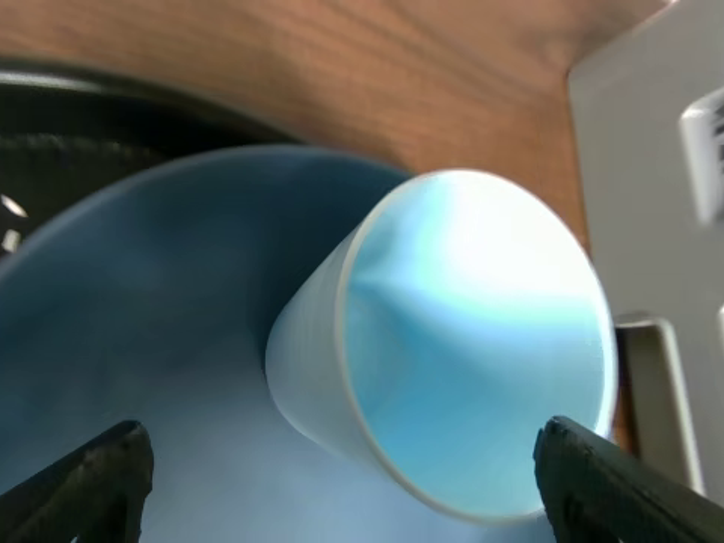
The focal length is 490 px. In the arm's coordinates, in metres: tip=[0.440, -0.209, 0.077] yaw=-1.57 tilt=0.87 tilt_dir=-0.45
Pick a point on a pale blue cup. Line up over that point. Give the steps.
Pale blue cup: at (441, 340)
Going straight down, the gripper lands at: (338, 444)
Error right in the picture ≈ 0.060 m
Error up in the picture ≈ 0.032 m
Picture right, in the arm's axes = (cos(yaw), sin(yaw)) = (cos(-1.57), sin(-1.57)) = (0.001, -1.000)
Picture up, in the arm's axes = (-sin(yaw), cos(yaw)) = (1.000, 0.001)
Move = error right × picture right + error up × picture up = 0.060 × (0.001, -1.000) + 0.032 × (1.000, 0.001) = (0.032, -0.060) m
Goal = tip + move = (0.440, -0.209) + (0.032, -0.060) = (0.472, -0.269) m
Length of the move = √(0.032² + (-0.060)²) = 0.068 m
Lined up before moving (within 0.02 m)? 0.068 ≥ 0.02, so no
